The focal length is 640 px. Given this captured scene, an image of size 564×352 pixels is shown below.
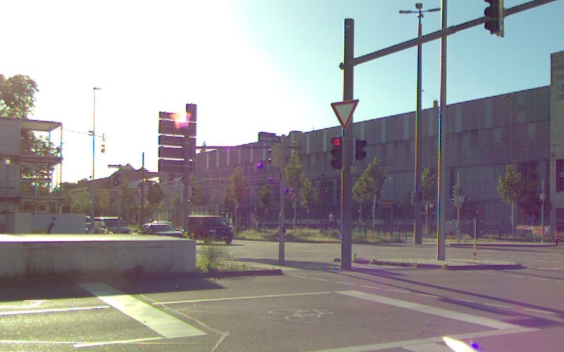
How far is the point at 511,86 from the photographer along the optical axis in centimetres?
7751

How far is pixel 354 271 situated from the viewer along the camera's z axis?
14166 mm

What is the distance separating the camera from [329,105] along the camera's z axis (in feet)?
54.4

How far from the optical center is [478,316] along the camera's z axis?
8.51m

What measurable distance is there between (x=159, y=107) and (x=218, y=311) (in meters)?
25.7

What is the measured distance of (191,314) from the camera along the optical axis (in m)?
8.35

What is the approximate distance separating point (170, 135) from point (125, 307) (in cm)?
2481

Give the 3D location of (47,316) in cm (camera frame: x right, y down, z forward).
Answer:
(-295, 171, 812)

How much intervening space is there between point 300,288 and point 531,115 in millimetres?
71013

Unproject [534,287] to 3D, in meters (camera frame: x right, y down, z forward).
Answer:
(4.85, 2.06, 11.87)

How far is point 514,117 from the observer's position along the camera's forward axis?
7719cm

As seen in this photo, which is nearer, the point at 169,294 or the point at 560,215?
the point at 169,294

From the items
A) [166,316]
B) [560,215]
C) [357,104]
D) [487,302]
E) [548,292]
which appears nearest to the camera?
[166,316]

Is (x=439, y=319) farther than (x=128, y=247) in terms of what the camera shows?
No

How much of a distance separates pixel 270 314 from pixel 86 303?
2774 mm

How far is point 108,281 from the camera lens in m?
11.7

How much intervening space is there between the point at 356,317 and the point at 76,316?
142 inches

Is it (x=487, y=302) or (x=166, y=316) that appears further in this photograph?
(x=487, y=302)

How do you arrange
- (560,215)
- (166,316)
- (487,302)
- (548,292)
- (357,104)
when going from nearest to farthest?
(166,316) < (487,302) < (548,292) < (357,104) < (560,215)

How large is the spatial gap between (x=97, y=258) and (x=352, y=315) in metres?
6.36

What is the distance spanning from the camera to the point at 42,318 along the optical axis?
807 cm

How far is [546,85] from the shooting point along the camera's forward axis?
241 feet

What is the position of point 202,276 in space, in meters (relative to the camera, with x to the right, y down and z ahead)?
(-1.57, 1.92, 12.61)
